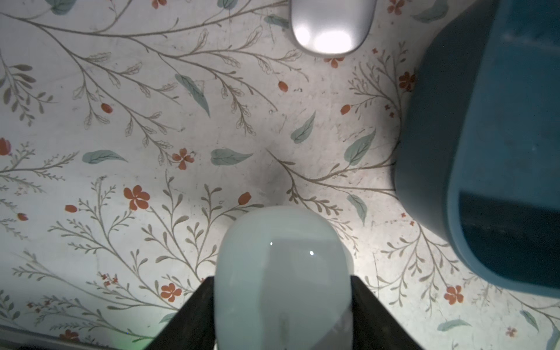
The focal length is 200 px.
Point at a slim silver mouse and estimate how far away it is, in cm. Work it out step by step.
Position in the image: (331, 24)
Opposite edges: (291, 28), (369, 28)
Size in the image = 369 - 291 = 78 px
Actual size ≈ 5.1 cm
Depth = focal length × actual size / size in the image = 200 × 5.1 / 78 = 13.1 cm
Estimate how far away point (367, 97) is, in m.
0.15
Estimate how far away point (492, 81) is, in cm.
14.6
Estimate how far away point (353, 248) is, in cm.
16.4
